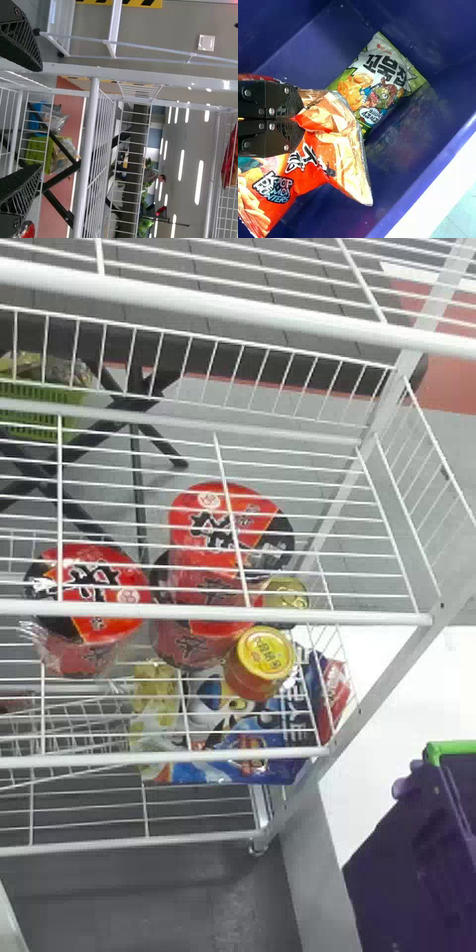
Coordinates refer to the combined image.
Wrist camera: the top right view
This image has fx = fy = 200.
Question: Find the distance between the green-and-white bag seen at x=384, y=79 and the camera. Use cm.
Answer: 31.4

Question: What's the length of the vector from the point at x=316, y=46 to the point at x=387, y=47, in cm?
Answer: 12.1

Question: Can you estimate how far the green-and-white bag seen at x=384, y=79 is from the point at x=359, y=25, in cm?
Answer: 11.2

